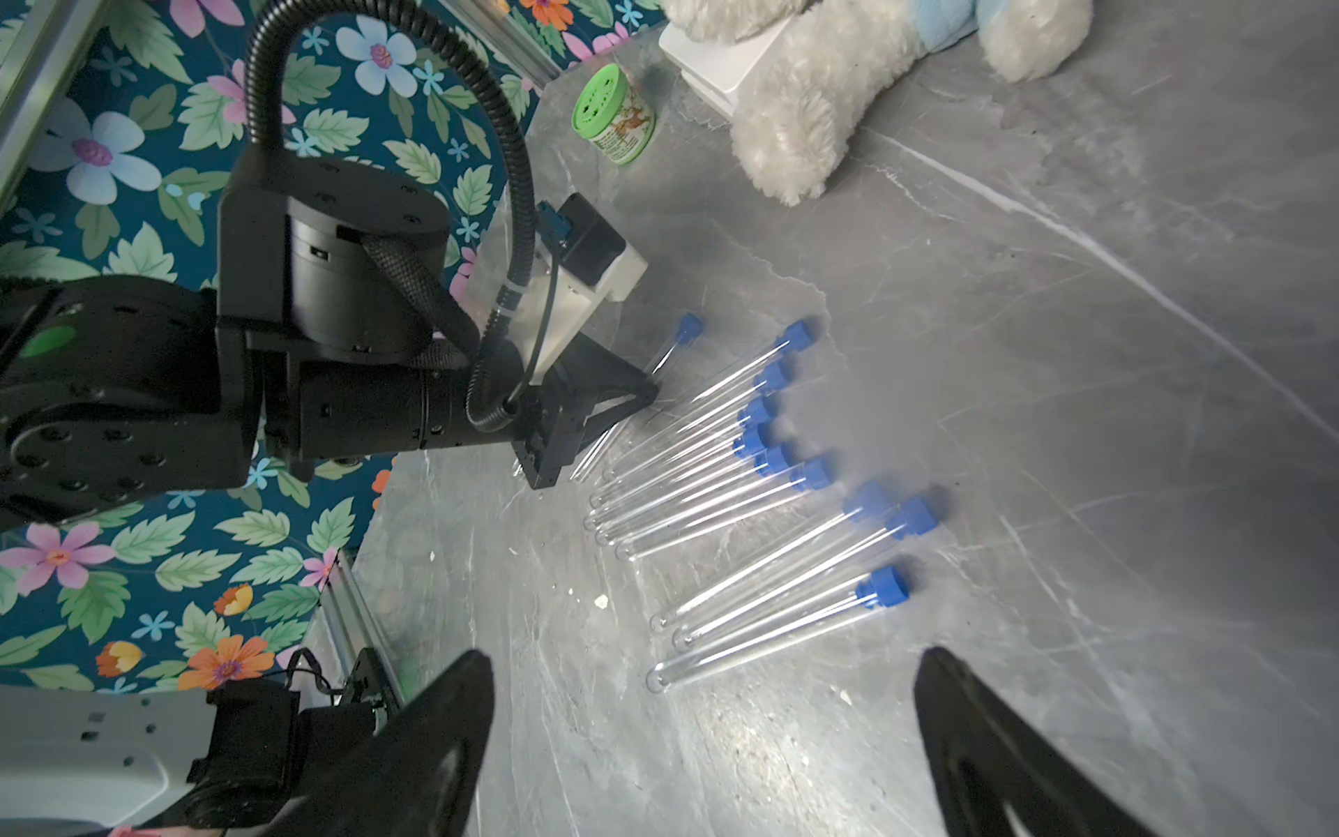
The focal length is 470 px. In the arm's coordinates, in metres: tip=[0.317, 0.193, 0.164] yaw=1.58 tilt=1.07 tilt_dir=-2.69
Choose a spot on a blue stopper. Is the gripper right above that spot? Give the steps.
Blue stopper: at (913, 518)
Spot straight below the gripper: (911, 665)
Gap right in the image: about 0.013 m
Gap up in the image: about 0.057 m
Image right, in the arm's axes = (cos(yaw), sin(yaw)) = (cos(1.58), sin(1.58)) = (-0.009, 1.000)
Image up, in the arm's axes = (-sin(yaw), cos(yaw)) = (-1.000, -0.009)
Move = gap right * image right + gap up * image up = 0.013 * (-0.009, 1.000) + 0.057 * (-1.000, -0.009) = (-0.057, 0.012) m
Goal = tip + move = (0.317, 0.193) + (-0.057, 0.012) = (0.260, 0.205) m
Distance to move = sqrt((-0.057)^2 + 0.012^2) = 0.058 m
Lined up (within 0.02 m)? 0.058 >= 0.02, so no
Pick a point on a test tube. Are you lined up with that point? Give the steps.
Test tube: at (876, 594)
Spot straight below the gripper: (911, 665)
Gap right in the image: about -0.006 m
Gap up in the image: about 0.027 m
Image right, in the arm's axes = (cos(yaw), sin(yaw)) = (cos(1.58), sin(1.58)) = (-0.009, 1.000)
Image up, in the arm's axes = (-sin(yaw), cos(yaw)) = (-1.000, -0.009)
Move = gap right * image right + gap up * image up = -0.006 * (-0.009, 1.000) + 0.027 * (-1.000, -0.009) = (-0.027, -0.006) m
Goal = tip + move = (0.317, 0.193) + (-0.027, -0.006) = (0.290, 0.187) m
Distance to move = sqrt((-0.027)^2 + (-0.006)^2) = 0.028 m
Lined up (within 0.02 m)? 0.028 >= 0.02, so no
